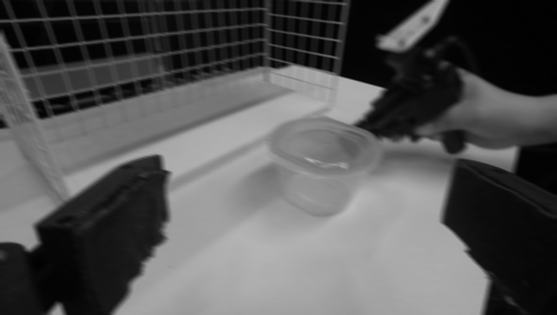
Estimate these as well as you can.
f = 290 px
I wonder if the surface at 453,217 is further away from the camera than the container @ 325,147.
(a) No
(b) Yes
a
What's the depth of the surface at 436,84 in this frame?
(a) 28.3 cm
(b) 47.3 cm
a
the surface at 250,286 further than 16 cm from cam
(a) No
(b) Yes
b
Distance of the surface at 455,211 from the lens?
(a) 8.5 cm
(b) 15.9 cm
a
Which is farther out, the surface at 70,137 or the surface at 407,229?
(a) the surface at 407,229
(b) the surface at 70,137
b
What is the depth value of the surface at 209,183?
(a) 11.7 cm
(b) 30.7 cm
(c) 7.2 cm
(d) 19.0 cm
b
